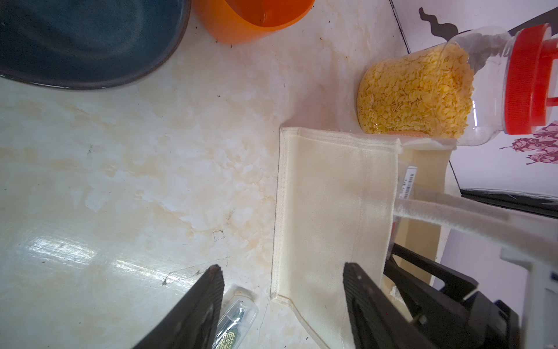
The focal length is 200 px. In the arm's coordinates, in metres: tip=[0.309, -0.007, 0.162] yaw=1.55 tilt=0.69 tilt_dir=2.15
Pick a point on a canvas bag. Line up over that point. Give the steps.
Canvas bag: at (340, 178)
Spot straight below the gripper: (205, 205)
Gap right in the image ≈ 0.092 m
Gap up in the image ≈ 0.033 m
Image right, in the arm's axes = (cos(yaw), sin(yaw)) = (cos(1.55), sin(1.55)) = (0.021, 1.000)
Image up, in the arm's axes = (-sin(yaw), cos(yaw)) = (-1.000, 0.021)
Move = gap right × image right + gap up × image up = 0.092 × (0.021, 1.000) + 0.033 × (-1.000, 0.021) = (-0.031, 0.093) m
Target = tip + move = (0.309, -0.007) + (-0.031, 0.093) = (0.278, 0.086) m
Distance to move = √((-0.031)² + 0.093²) = 0.098 m
Lined up already (within 0.02 m)? 0.098 ≥ 0.02, so no
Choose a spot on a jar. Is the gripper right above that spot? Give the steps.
Jar: at (466, 90)
Spot straight below the gripper: (205, 205)
Gap right in the image ≈ 0.273 m
Gap up in the image ≈ 0.123 m
Image right, in the arm's axes = (cos(yaw), sin(yaw)) = (cos(1.55), sin(1.55)) = (0.021, 1.000)
Image up, in the arm's axes = (-sin(yaw), cos(yaw)) = (-1.000, 0.021)
Move = gap right × image right + gap up × image up = 0.273 × (0.021, 1.000) + 0.123 × (-1.000, 0.021) = (-0.117, 0.276) m
Target = tip + move = (0.309, -0.007) + (-0.117, 0.276) = (0.192, 0.269) m
Distance to move = √((-0.117)² + 0.276²) = 0.300 m
Lined up (within 0.02 m)? 0.300 ≥ 0.02, so no
